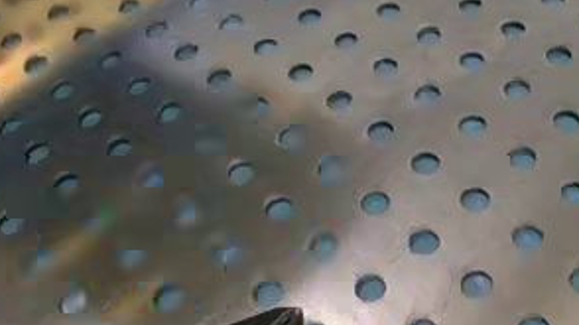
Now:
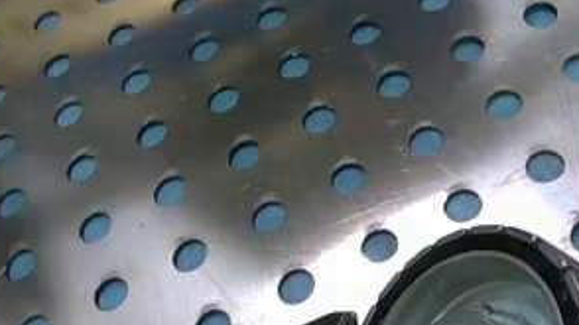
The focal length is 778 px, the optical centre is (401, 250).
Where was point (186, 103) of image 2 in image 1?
out of view
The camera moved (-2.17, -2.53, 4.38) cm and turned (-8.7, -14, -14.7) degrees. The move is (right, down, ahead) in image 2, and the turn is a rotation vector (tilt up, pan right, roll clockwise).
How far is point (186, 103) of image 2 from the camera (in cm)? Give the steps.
In image 1: out of view, so can't triangulate
Depth ~ 14.9 cm
